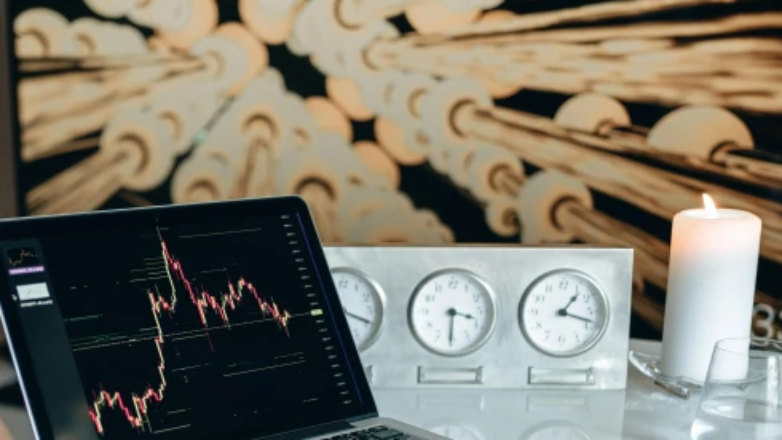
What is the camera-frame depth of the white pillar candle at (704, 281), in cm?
120.3
